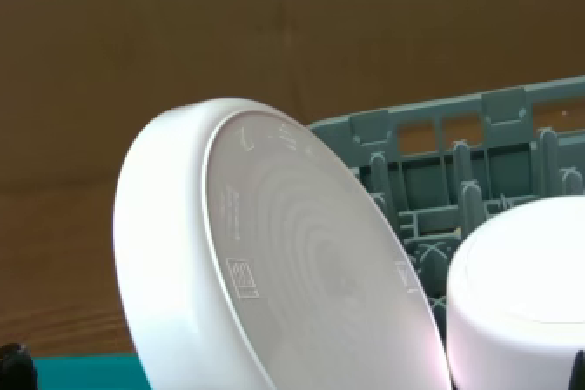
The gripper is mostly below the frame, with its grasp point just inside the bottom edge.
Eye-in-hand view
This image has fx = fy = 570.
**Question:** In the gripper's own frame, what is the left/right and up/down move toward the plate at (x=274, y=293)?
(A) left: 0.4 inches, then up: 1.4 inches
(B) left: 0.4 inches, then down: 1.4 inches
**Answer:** B

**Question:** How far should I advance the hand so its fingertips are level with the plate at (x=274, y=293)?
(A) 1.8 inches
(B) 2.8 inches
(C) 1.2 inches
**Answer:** B

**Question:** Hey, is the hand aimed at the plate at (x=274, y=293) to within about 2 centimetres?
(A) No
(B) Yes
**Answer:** A

